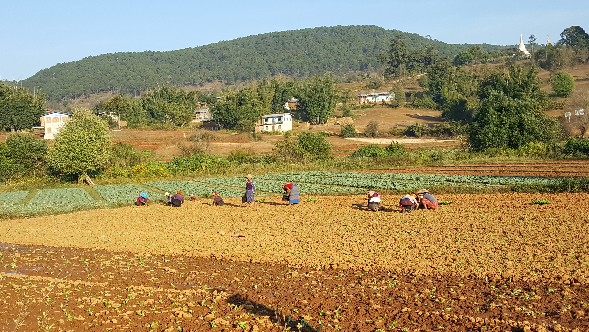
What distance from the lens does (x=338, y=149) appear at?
66394 mm

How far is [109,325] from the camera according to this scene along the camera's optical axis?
27.7 ft

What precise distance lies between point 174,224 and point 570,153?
3383 centimetres

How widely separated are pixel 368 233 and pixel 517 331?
7820 mm

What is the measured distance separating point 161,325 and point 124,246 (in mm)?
7696

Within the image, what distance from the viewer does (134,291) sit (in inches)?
403

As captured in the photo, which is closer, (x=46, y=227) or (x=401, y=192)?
(x=46, y=227)

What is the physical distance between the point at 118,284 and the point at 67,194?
88.9ft

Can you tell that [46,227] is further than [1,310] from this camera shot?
Yes

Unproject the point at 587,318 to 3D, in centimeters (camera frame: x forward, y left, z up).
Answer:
(764, -460, -238)

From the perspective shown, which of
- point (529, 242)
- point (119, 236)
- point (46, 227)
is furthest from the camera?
point (46, 227)

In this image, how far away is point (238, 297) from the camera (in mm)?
9597

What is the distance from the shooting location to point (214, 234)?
53.7 feet

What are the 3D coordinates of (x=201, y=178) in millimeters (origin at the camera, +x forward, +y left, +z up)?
(42071, 8018, -1074)

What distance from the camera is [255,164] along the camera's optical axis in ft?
150

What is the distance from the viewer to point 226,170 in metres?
44.6

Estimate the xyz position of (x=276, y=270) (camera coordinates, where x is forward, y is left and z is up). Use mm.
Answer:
(11654, 428, -2511)

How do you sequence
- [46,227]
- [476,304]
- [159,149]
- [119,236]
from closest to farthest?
[476,304]
[119,236]
[46,227]
[159,149]

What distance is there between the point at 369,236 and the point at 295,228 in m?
3.04

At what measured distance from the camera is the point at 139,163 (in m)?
47.7

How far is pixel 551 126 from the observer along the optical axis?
47823 millimetres

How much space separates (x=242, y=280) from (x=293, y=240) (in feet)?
12.5
